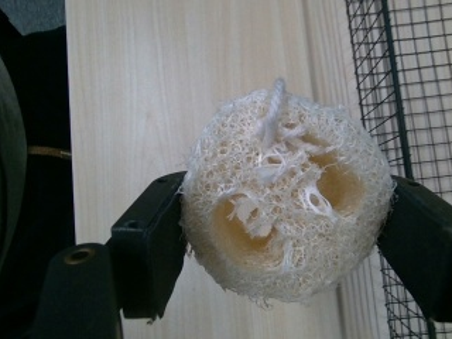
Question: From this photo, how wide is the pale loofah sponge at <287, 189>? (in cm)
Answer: Around 5.6 centimeters across.

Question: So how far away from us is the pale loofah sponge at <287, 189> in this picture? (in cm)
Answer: It's roughly 7.9 centimeters from the lens.

